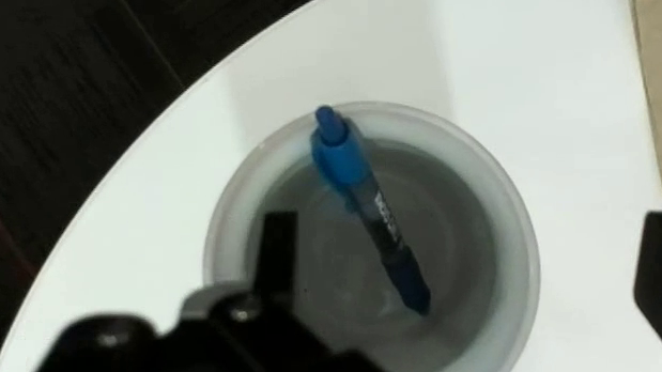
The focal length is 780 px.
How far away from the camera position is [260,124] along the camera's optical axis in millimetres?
330

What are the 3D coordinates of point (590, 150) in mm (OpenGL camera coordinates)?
(106, 15, -322)

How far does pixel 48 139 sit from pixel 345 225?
0.87 metres

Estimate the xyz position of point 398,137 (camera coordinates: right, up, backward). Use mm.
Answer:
(18, 13, -213)

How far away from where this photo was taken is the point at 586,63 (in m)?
0.32

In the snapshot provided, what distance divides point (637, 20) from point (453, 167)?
0.509 feet

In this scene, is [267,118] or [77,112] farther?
[77,112]

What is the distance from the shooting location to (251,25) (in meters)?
1.03

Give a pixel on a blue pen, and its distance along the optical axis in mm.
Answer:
(381, 215), 236 mm

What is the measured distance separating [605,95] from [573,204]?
4.7cm

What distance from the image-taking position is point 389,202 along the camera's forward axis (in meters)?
0.25

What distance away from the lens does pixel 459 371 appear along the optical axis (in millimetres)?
223

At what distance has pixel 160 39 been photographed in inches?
40.73

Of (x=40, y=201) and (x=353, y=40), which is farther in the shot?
(x=40, y=201)

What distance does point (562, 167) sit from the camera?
0.32 metres

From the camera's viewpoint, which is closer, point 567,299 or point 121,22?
point 567,299

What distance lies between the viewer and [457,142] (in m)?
0.20

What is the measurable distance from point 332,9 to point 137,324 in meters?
0.23
